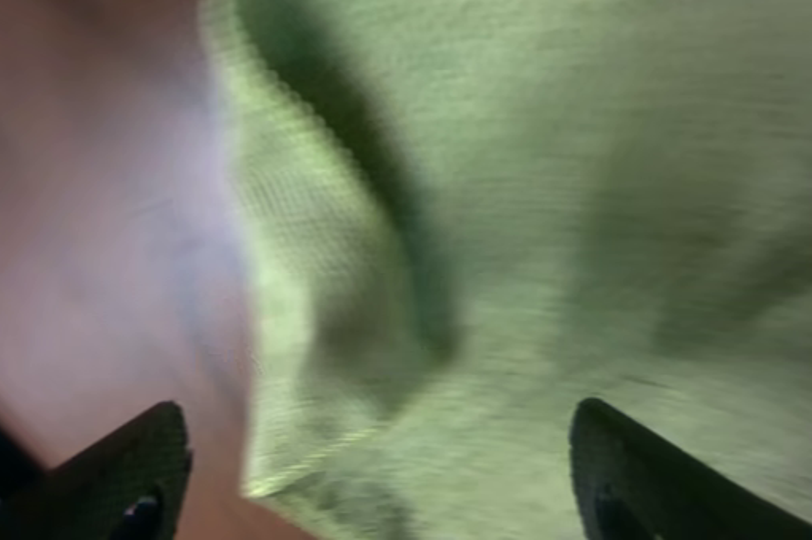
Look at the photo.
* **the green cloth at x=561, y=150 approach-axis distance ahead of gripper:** 3.1 cm
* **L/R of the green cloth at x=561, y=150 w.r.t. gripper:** Right
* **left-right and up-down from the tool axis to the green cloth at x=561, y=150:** 3.8 cm to the right, 4.7 cm up
